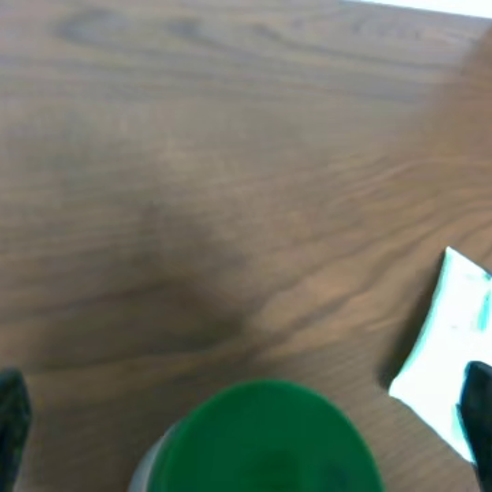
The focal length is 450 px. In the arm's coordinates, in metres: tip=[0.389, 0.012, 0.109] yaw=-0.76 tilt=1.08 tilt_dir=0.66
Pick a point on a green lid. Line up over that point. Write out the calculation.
Green lid: pixel (265, 439)
Spot straight below the gripper: (201, 440)
Gap right in the image ~ 0.019 m
Gap up in the image ~ 0.002 m
Image right, in the arm's axes = (cos(yaw), sin(yaw)) = (cos(-0.76), sin(-0.76)) = (0.725, -0.689)
Image up, in the arm's axes = (-sin(yaw), cos(yaw)) = (0.689, 0.725)
Move = gap right * image right + gap up * image up = 0.019 * (0.725, -0.689) + 0.002 * (0.689, 0.725) = (0.015, -0.012) m
Target = tip + move = (0.389, 0.012) + (0.015, -0.012) = (0.404, 0.000) m
Length of the move = sqrt(0.015**2 + (-0.012)**2) = 0.019 m
Already lined up (within 0.02 m)? 0.019 < 0.02, so yes
